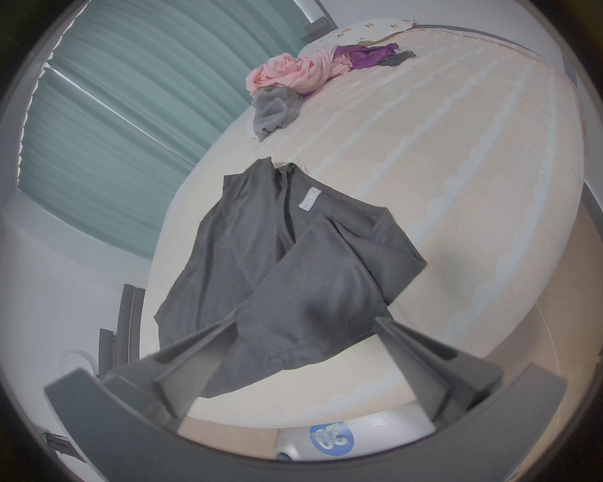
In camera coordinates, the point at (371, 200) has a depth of 16.1 cm.
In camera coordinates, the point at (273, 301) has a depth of 16.5 cm.
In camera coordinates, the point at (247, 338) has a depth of 16.0 cm.
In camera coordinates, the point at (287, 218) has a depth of 21.1 cm.
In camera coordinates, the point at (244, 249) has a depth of 23.5 cm.
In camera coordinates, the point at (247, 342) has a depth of 15.9 cm.
